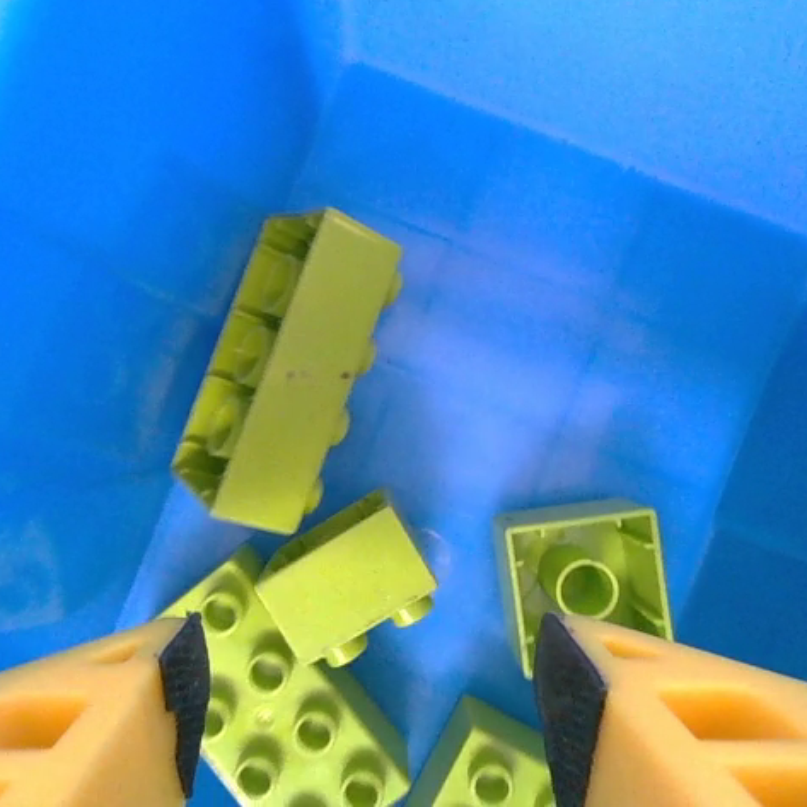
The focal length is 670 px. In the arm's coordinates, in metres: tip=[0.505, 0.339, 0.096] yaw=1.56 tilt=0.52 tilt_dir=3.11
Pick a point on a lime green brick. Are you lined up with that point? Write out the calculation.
Lime green brick: at (354, 575)
Where the gripper would land: (366, 589)
Offset right in the picture ≈ -0.002 m
Offset up in the picture ≈ 0.003 m
Picture right, in the arm's axes = (cos(yaw), sin(yaw)) = (cos(1.56), sin(1.56)) = (0.011, 1.000)
Picture up, in the arm's axes = (-sin(yaw), cos(yaw)) = (-1.000, 0.011)
Move = offset right × picture right + offset up × picture up = -0.002 × (0.011, 1.000) + 0.003 × (-1.000, 0.011) = (-0.003, -0.002) m
Goal = tip + move = (0.505, 0.339) + (-0.003, -0.002) = (0.502, 0.337) m
Length of the move = √((-0.003)² + (-0.002)²) = 0.004 m
Lined up (within 0.02 m)? 0.004 < 0.02, so yes
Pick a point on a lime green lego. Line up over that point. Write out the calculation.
Lime green lego: at (267, 418)
Where the gripper would land: (366, 589)
Offset right in the picture ≈ -0.019 m
Offset up in the picture ≈ 0.034 m
Picture right, in the arm's axes = (cos(yaw), sin(yaw)) = (cos(1.56), sin(1.56)) = (0.011, 1.000)
Picture up, in the arm's axes = (-sin(yaw), cos(yaw)) = (-1.000, 0.011)
Move = offset right × picture right + offset up × picture up = -0.019 × (0.011, 1.000) + 0.034 × (-1.000, 0.011) = (-0.034, -0.019) m
Goal = tip + move = (0.505, 0.339) + (-0.034, -0.019) = (0.471, 0.320) m
Length of the move = √((-0.034)² + (-0.019)²) = 0.039 m
Lined up to begin with (within 0.02 m)? 0.039 ≥ 0.02, so no
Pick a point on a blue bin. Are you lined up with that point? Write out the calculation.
Blue bin: at (645, 197)
Where the gripper would land: (366, 589)
Offset right in the picture ≈ 0.069 m
Offset up in the picture ≈ 0.088 m
Picture right, in the arm's axes = (cos(yaw), sin(yaw)) = (cos(1.56), sin(1.56)) = (0.011, 1.000)
Picture up, in the arm's axes = (-sin(yaw), cos(yaw)) = (-1.000, 0.011)
Move = offset right × picture right + offset up × picture up = 0.069 × (0.011, 1.000) + 0.088 × (-1.000, 0.011) = (-0.087, 0.070) m
Goal = tip + move = (0.505, 0.339) + (-0.087, 0.070) = (0.418, 0.409) m
Length of the move = √((-0.087)² + 0.070²) = 0.112 m
Lined up (within 0.02 m)? 0.112 ≥ 0.02, so no
